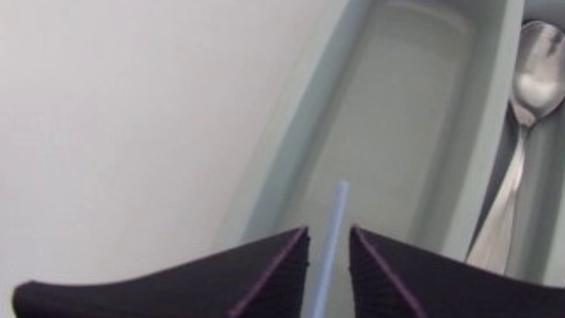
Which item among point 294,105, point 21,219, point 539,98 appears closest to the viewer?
point 294,105

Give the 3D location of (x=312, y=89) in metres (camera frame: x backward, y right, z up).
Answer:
(-0.174, 0.013, 0.031)

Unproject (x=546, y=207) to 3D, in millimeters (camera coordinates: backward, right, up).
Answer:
(-177, 138, -28)

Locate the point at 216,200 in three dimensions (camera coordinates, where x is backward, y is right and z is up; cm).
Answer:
(-21.0, -3.6, -2.2)

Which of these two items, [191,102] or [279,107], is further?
[191,102]

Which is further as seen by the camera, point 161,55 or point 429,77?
point 161,55

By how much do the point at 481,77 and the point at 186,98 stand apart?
0.538 ft

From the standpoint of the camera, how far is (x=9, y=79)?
255 mm

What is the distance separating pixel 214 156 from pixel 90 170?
8.1 centimetres

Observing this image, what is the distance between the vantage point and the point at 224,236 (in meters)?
0.154

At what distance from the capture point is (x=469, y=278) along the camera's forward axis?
59 mm

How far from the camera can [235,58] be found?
0.771 ft

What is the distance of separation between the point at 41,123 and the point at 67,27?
0.259ft

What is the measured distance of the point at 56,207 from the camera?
8.60 inches

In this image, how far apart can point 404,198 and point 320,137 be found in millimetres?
55

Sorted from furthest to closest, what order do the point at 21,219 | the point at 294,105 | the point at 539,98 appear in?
the point at 21,219 → the point at 539,98 → the point at 294,105

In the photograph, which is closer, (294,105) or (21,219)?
(294,105)

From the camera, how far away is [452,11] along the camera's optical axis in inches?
8.67

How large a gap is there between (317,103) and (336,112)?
2.4cm

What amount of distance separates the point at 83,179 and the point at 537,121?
27.3cm

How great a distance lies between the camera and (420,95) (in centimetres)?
21.3

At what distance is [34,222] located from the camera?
21.7 centimetres

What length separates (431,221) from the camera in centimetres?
17.4
